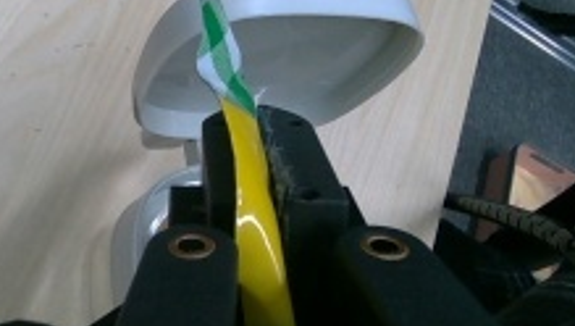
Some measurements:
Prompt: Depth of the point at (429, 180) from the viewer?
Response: Around 364 millimetres.

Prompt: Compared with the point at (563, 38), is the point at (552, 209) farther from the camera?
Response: No.

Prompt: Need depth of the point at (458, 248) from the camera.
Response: Around 485 millimetres.

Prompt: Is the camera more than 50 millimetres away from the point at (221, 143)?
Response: Yes.

